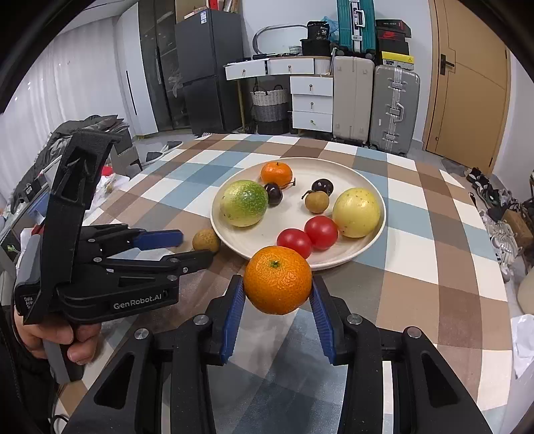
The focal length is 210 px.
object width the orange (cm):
4
